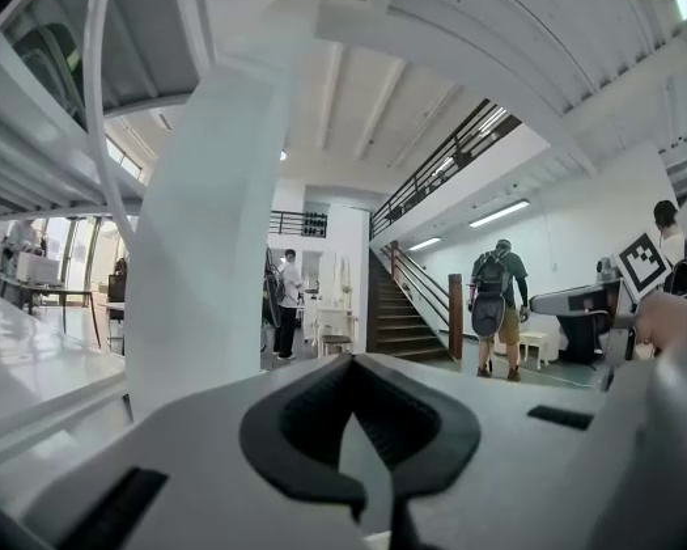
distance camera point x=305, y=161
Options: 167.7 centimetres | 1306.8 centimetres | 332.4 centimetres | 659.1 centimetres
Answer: 659.1 centimetres
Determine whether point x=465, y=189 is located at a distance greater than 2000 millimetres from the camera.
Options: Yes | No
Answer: Yes
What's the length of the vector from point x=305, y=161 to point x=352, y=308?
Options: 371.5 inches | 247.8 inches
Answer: 247.8 inches
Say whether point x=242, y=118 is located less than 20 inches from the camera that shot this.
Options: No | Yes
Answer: Yes
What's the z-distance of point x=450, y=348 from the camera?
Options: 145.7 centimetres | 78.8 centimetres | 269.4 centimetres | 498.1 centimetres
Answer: 269.4 centimetres
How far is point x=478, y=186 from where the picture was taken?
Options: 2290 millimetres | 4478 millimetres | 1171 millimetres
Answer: 2290 millimetres
